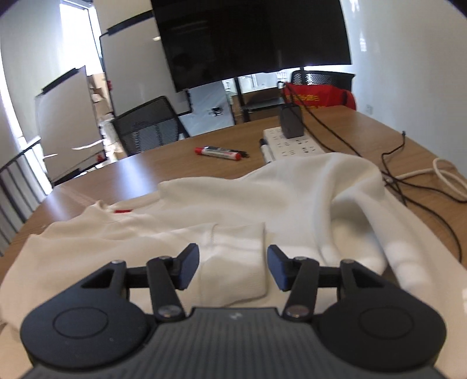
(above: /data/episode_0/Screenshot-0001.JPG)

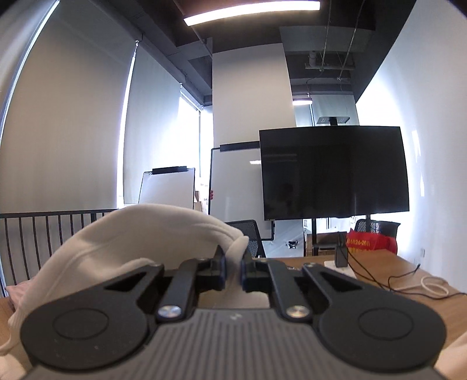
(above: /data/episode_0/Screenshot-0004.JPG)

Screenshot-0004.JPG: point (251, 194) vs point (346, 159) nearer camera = point (346, 159)
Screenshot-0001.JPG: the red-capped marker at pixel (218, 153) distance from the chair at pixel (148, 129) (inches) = 32.9
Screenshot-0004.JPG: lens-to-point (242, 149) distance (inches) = 66.9
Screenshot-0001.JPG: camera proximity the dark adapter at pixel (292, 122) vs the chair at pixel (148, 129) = dark adapter
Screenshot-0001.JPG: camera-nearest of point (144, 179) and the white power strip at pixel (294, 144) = white power strip at pixel (294, 144)
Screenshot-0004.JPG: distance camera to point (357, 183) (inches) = 53.3
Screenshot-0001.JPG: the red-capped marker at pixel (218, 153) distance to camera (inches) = 17.7
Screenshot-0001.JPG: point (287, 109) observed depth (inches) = 16.3
